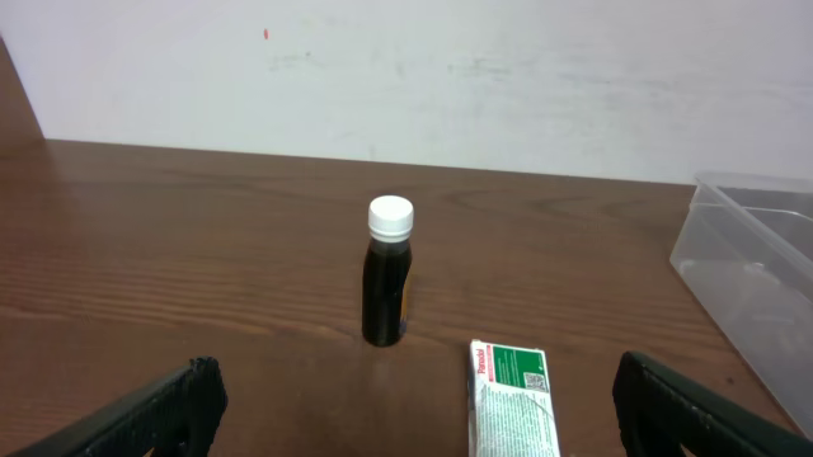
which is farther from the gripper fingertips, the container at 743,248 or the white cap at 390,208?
The container.
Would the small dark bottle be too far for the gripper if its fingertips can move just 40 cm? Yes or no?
No.
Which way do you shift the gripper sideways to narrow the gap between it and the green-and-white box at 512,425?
Right.
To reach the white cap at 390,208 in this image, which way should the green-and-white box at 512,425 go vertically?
Up.
